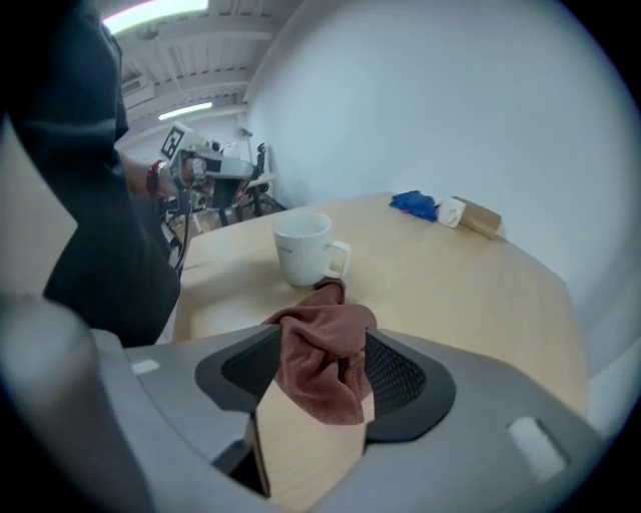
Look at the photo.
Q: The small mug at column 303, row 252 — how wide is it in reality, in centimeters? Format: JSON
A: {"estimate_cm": 9.2}
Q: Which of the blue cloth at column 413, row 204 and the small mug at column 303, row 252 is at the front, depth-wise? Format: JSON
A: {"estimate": "small mug"}
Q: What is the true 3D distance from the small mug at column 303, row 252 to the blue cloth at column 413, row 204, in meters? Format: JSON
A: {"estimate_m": 0.528}
